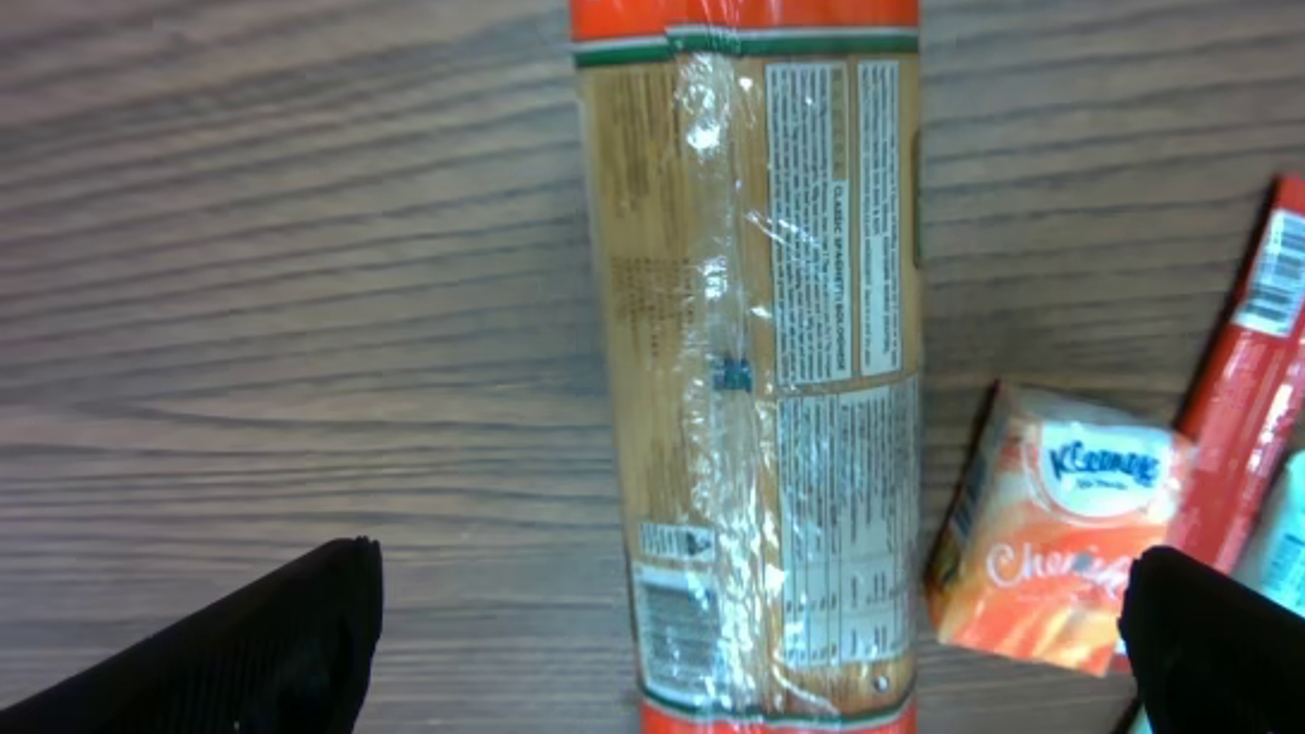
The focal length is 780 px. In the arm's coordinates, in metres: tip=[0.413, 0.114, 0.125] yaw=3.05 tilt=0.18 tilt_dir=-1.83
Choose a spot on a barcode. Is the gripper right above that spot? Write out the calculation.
Barcode: pixel (1287, 264)
Spot straight below the gripper: (748, 350)
Offset right in the picture: about 0.145 m
Offset up in the picture: about 0.016 m
Picture right, in the arm's axes = (cos(yaw), sin(yaw)) = (cos(3.05), sin(3.05)) = (-0.996, 0.091)
Picture up, in the arm's axes = (-sin(yaw), cos(yaw)) = (-0.091, -0.996)
Move = offset right * picture right + offset up * picture up = 0.145 * (-0.996, 0.091) + 0.016 * (-0.091, -0.996) = (-0.146, -0.003) m
New position = tip + move = (0.413, 0.114) + (-0.146, -0.003) = (0.267, 0.111) m
Distance to move = sqrt((-0.146)^2 + (-0.003)^2) = 0.146 m
Lined up (within 0.02 m)? 0.146 >= 0.02, so no
